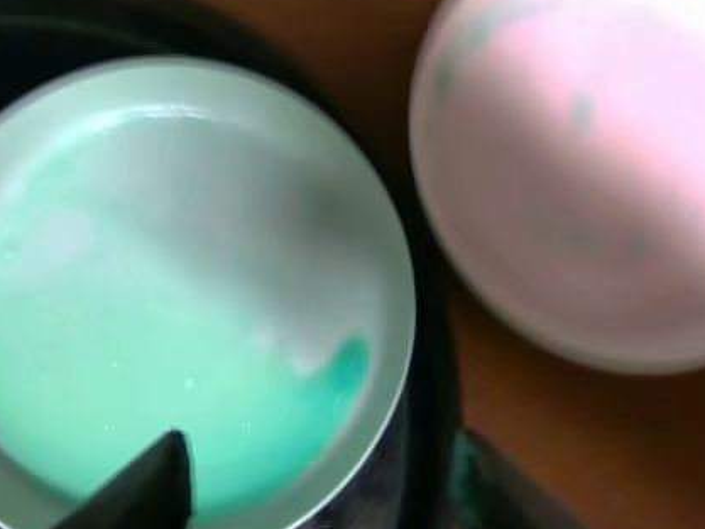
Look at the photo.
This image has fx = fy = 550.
### Depth of the surface at x=325, y=195 from the viewer? A rough figure will do.
222 mm

### Depth reading at the surface at x=92, y=428? A rough figure will do.
203 mm

### Along the viewing direction, how far away is the surface at x=286, y=250? A rough figure will do.
221 mm

### How much distance separates the camera from the surface at x=171, y=452? A rough figure will do.
81 mm

### I want to know how far the surface at x=624, y=494 is from the camera. A rough figure will do.
226 mm

### how far the surface at x=286, y=250 from the surface at x=92, y=428
A rough figure will do.
102 mm

